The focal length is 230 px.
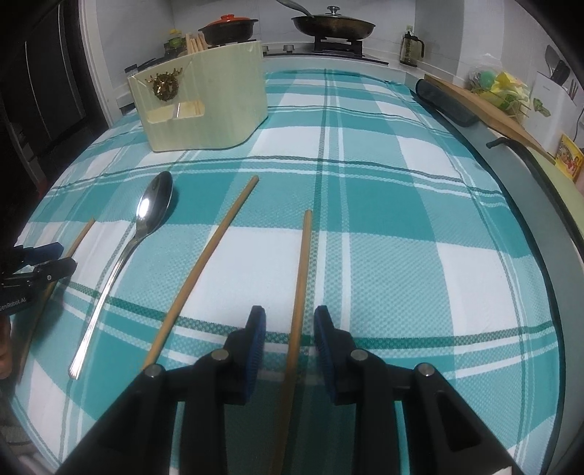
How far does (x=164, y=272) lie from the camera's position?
0.146 m

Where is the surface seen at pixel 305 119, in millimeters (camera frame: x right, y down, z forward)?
(24, -188, 278)

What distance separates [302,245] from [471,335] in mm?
138

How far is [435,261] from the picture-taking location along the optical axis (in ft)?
0.463

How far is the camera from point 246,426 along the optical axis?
91mm

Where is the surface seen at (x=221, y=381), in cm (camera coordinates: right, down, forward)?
(-2.2, 4.3, 6.4)

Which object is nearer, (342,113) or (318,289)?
(318,289)

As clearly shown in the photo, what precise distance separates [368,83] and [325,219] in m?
0.540

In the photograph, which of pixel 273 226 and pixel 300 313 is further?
pixel 273 226

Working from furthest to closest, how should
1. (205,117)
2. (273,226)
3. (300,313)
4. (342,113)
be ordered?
(342,113), (205,117), (273,226), (300,313)

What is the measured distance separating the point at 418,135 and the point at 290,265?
0.285m

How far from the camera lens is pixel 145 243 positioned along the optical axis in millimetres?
163

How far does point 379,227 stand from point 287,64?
2.022 ft

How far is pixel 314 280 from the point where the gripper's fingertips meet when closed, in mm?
27

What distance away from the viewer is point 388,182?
0.632 feet

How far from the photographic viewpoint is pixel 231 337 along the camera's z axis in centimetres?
8.8

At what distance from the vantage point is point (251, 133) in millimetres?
255

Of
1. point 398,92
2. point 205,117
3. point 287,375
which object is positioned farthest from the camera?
point 398,92

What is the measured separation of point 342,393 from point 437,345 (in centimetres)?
8.8

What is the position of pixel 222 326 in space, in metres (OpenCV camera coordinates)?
(-0.039, 0.044, 0.124)

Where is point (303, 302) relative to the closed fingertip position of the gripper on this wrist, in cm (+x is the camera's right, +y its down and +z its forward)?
(0.8, -0.7, 0.2)

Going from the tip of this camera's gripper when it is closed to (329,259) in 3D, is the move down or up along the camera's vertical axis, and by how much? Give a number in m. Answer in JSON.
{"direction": "up", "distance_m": 0.032}

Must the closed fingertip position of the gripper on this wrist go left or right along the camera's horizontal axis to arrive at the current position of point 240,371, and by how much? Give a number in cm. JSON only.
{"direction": "left", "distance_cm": 1.8}

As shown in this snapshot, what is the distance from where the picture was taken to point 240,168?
212 millimetres

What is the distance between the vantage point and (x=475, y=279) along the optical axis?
0.129 meters

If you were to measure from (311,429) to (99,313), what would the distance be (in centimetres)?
17.1

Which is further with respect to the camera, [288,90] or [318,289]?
[288,90]
